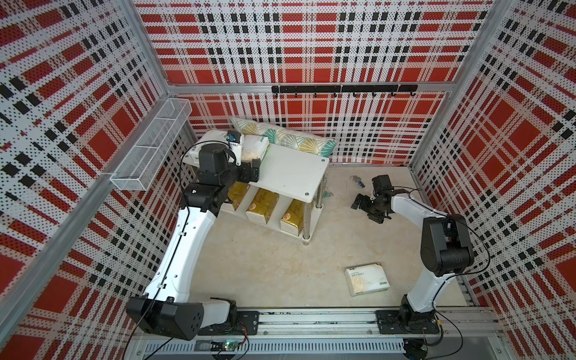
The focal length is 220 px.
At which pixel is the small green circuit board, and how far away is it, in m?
(228, 346), 0.700 m
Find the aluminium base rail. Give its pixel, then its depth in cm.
(285, 333), 74.3 cm
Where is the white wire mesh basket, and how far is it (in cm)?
(136, 171), 69.7 cm
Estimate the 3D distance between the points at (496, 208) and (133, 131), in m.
1.266
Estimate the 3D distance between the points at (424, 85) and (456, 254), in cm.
72.8
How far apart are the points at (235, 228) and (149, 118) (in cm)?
53.7
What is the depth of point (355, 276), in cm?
80.0
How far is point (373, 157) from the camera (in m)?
1.267
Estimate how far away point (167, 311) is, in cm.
37.1
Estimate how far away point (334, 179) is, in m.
1.167
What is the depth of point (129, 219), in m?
0.728
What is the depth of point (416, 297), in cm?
62.6
